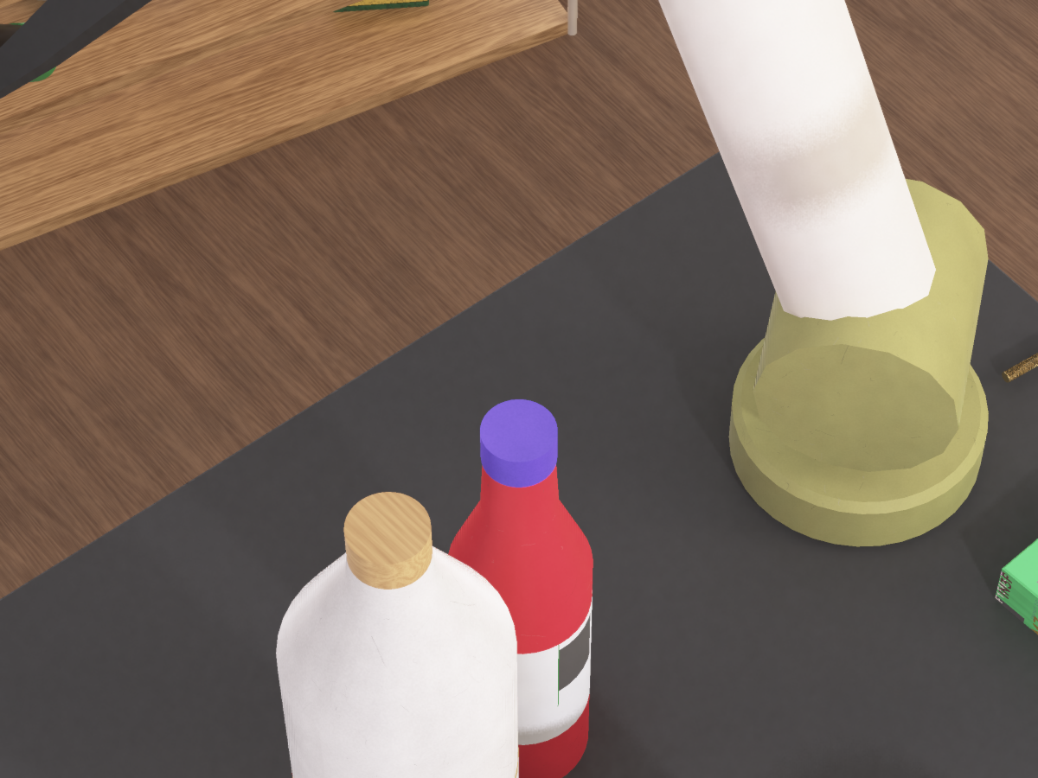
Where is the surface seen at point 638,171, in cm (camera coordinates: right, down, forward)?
(10.4, -18.9, 252.3)

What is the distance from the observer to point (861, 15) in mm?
2632

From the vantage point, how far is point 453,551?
119.0 cm

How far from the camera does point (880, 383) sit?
1274 mm

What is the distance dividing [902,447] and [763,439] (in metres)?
0.08

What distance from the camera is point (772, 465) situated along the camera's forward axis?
1.35 meters

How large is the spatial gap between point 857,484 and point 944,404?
0.274 ft

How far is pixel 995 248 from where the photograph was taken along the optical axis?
2469 millimetres

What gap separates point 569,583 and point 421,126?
1.42m

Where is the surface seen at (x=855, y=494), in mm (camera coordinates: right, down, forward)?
(155, 49, 1340)

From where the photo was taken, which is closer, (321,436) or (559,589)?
(559,589)

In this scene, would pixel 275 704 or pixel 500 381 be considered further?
pixel 500 381

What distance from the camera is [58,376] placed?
2393mm

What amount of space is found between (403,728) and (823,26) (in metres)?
0.34

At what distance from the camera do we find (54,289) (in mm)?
2448

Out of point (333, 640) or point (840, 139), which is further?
point (840, 139)

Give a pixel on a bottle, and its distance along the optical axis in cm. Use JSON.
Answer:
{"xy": [398, 659], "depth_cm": 101.9}

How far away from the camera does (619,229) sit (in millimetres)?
1481
